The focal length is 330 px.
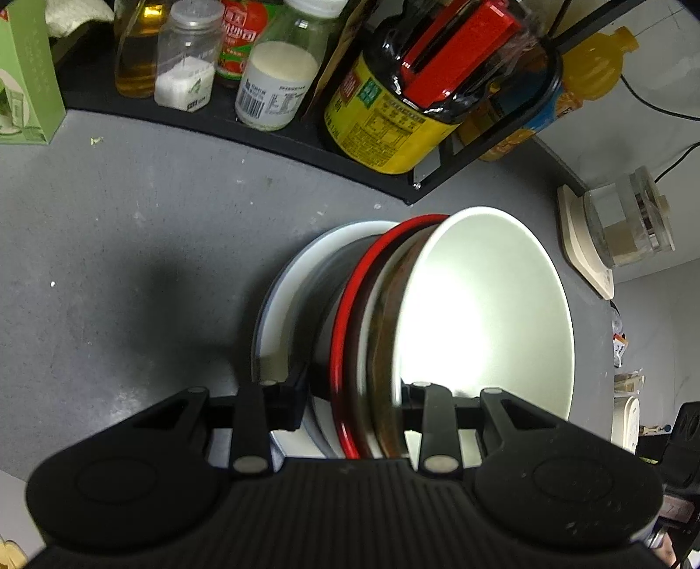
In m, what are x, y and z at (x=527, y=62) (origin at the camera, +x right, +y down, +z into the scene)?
(0.207, -0.260, 0.259)

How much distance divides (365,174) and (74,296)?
25.2cm

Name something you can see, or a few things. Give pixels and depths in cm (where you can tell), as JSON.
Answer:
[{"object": "brown-edged dish", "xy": [385, 333], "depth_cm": 11.1}, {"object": "white plate", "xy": [302, 272], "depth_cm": 20.0}, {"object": "white bowl", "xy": [486, 307], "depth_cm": 20.0}, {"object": "red-rimmed black bowl", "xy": [346, 313], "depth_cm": 12.5}, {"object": "cream-based glass appliance", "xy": [613, 237]}, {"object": "big soy sauce jug", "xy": [394, 114], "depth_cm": 20.6}]

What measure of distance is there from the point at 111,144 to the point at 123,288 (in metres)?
0.12

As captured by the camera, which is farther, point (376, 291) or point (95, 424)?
point (95, 424)

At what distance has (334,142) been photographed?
10.07 inches

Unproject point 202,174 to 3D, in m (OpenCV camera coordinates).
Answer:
(-0.111, -0.091, 0.224)

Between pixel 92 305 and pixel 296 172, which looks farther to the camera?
pixel 296 172

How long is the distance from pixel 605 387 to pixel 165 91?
78.1 centimetres

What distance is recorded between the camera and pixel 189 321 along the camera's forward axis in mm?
200

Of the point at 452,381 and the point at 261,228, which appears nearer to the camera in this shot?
the point at 452,381

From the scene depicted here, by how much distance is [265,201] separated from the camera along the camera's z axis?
0.24 meters

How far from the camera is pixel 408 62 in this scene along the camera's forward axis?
0.578ft

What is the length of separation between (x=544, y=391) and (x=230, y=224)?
24.5cm

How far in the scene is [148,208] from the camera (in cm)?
20.1

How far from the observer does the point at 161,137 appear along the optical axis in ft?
0.70

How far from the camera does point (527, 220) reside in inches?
16.42

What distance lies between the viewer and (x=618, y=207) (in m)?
0.36
